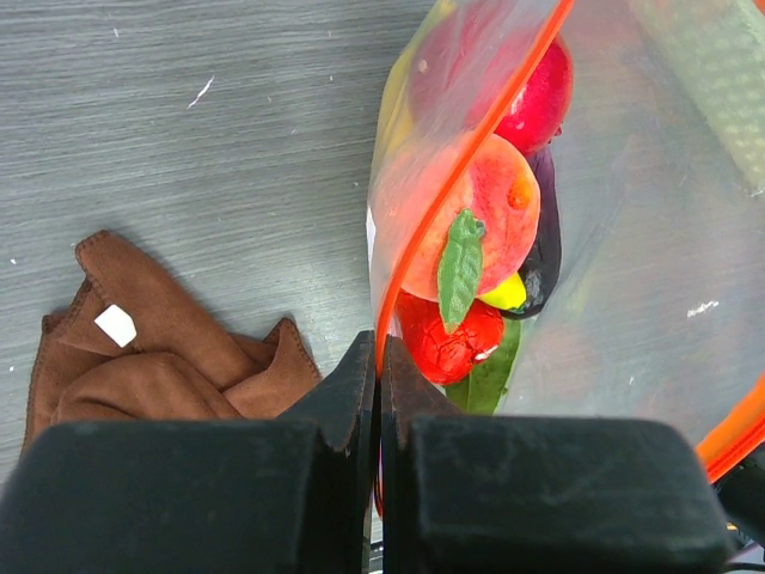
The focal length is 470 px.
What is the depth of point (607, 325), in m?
0.405
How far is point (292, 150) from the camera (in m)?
0.314
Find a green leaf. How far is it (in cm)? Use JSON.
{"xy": [460, 266], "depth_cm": 17.9}
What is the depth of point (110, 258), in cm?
28.8
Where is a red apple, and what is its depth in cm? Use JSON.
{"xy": [532, 120], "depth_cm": 21.5}
